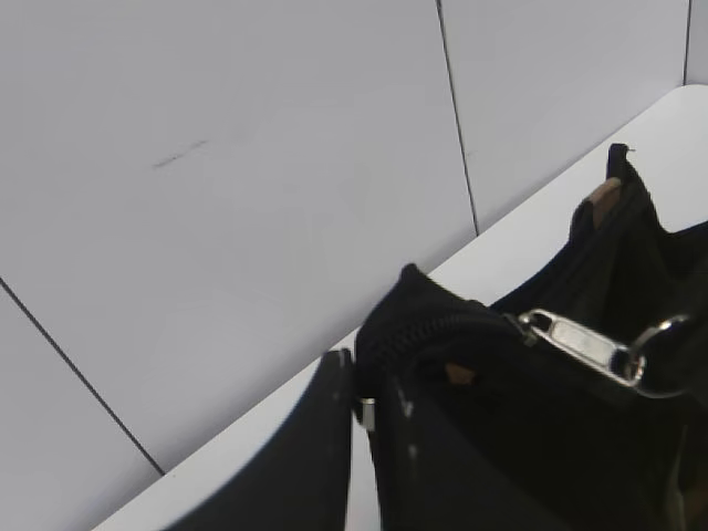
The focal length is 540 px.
depth check: the pale panelled wall near (221, 165) beyond the point at (353, 165)?
(1) No
(2) Yes
1

Estimate how far from the lens the point at (74, 94) is.
(1) 1278 mm
(2) 338 mm
(3) 526 mm
(4) 820 mm
2

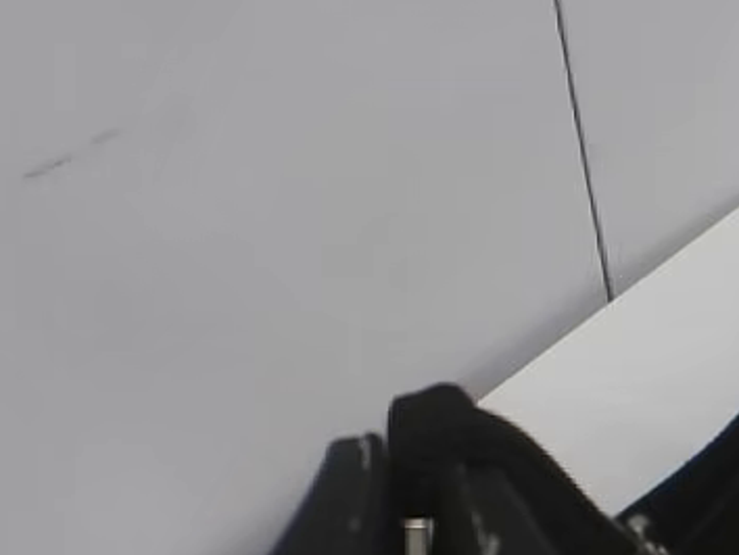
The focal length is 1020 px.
depth check: the point at (380, 493) beyond the point at (247, 391)?
(1) No
(2) Yes
1

Estimate how far from the lens the pale panelled wall near (138, 88) is.
(1) 271 mm
(2) 414 mm
2

